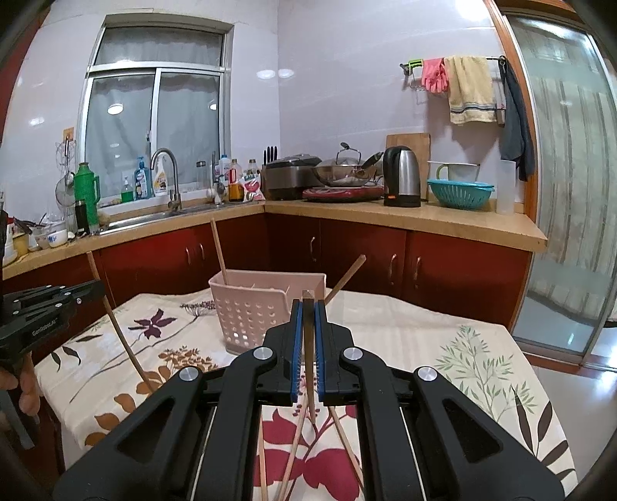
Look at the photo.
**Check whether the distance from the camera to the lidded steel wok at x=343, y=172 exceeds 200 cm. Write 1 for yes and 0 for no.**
0

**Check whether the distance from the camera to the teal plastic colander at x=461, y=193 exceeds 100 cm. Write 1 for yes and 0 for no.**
0

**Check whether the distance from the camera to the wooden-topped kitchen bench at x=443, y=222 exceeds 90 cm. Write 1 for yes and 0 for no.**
0

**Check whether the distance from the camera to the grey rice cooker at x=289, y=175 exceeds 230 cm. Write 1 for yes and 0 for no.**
0

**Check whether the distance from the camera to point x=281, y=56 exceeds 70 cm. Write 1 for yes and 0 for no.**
1

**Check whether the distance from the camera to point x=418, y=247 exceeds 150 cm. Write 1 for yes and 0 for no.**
0

